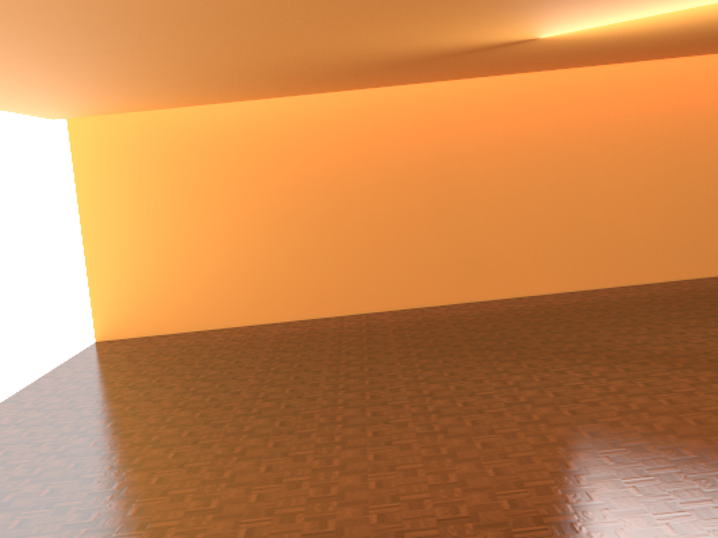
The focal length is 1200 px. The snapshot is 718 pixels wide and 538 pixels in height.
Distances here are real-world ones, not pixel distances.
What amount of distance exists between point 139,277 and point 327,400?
391 centimetres

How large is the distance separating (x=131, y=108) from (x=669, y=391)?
477cm

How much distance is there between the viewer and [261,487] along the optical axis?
436 centimetres

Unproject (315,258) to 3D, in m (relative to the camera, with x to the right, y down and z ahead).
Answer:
(-0.34, -0.08, 9.45)

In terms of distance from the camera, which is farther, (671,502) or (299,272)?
(299,272)

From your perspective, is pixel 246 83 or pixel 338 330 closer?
pixel 246 83

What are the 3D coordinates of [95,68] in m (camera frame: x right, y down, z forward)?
(-1.25, -0.95, 5.76)

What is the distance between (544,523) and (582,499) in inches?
10.2

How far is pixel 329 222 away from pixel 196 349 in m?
1.65

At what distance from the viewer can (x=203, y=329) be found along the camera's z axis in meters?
9.49

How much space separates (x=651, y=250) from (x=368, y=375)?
3.75 meters

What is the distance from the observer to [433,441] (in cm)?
479

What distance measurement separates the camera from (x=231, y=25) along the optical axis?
4.71 metres

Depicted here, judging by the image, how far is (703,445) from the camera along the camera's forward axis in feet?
14.0

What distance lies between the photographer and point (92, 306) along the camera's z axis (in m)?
9.46

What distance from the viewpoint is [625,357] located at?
6.23 meters

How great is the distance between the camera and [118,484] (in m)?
4.64

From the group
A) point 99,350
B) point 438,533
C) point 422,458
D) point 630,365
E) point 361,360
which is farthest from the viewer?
point 99,350

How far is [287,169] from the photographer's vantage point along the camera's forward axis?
9.39 meters

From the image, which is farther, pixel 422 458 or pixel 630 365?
pixel 630 365

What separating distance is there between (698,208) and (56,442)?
18.8ft

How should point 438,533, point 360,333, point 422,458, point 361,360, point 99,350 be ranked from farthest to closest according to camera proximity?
point 99,350, point 360,333, point 361,360, point 422,458, point 438,533

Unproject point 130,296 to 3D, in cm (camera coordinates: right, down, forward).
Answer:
(-179, 22, 946)
